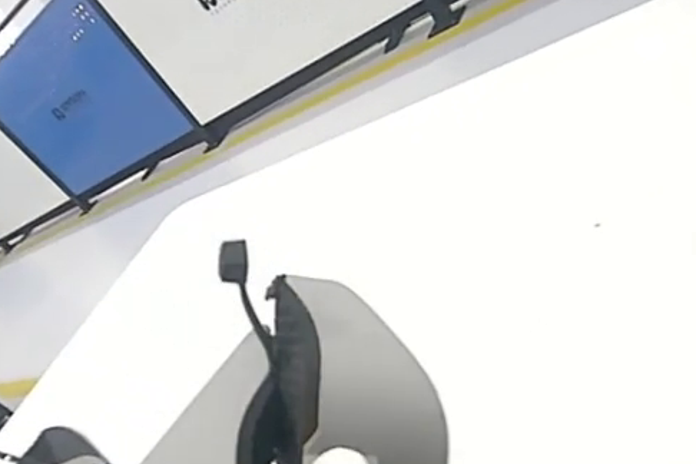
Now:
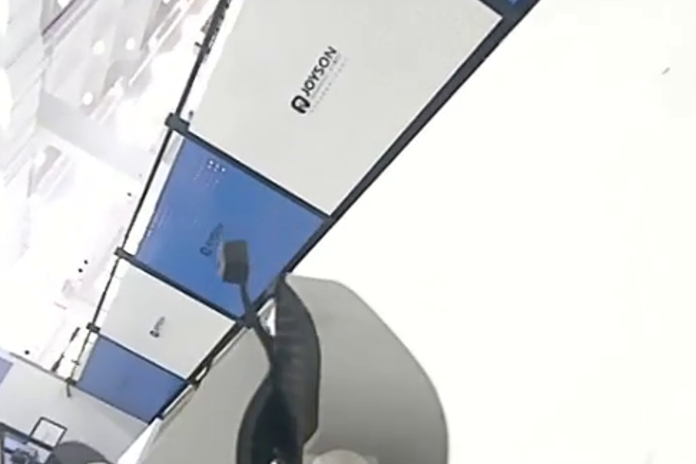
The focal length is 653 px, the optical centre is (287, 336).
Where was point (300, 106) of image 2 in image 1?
[205, 1]
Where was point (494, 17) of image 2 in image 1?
out of view
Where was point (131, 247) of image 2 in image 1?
out of view
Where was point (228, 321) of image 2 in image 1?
[58, 193]
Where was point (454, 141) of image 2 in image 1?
[396, 172]
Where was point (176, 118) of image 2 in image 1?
out of view
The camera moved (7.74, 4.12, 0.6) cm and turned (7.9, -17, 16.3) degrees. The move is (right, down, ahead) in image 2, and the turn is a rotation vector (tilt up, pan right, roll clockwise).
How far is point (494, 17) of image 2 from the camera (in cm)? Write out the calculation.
Match in image 1: out of view, so can't triangulate
Depth ≈ 225.7 cm
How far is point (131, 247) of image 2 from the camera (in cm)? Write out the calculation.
Match in image 1: out of view, so can't triangulate
Depth ≈ 376.9 cm
